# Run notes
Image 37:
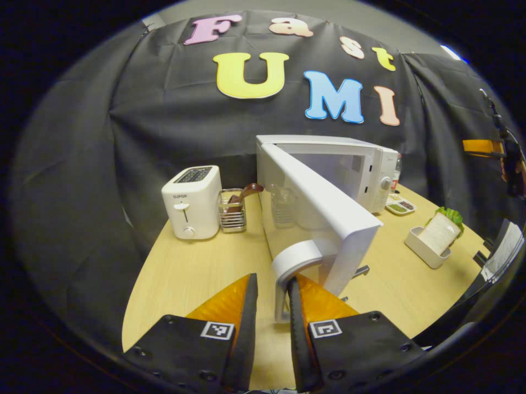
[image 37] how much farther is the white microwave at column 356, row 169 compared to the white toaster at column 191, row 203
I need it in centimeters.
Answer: 13.0 centimeters
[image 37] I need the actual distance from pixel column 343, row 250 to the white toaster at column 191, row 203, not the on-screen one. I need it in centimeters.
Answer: 37.4 centimeters
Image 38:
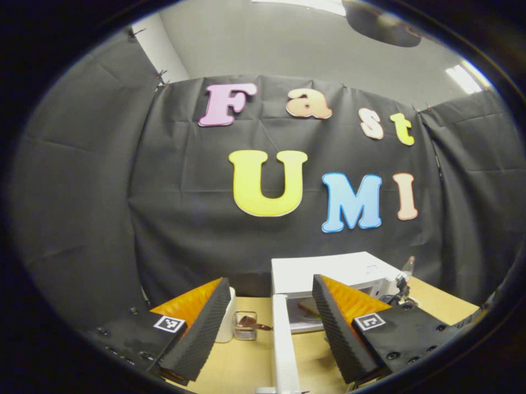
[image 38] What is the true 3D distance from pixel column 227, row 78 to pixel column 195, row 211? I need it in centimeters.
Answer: 90.1 centimeters
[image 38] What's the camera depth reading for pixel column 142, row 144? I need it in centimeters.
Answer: 68.7 centimeters
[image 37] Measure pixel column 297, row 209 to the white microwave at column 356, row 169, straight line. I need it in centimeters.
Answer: 46.7 centimeters
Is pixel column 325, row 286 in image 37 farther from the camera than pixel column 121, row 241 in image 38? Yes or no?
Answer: No
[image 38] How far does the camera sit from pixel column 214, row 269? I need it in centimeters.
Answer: 69.0 centimeters
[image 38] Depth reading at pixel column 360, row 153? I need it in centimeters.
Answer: 81.0 centimeters
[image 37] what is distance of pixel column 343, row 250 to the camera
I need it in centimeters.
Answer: 10.1 centimeters
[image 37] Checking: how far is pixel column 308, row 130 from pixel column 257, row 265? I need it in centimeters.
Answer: 68.9 centimeters
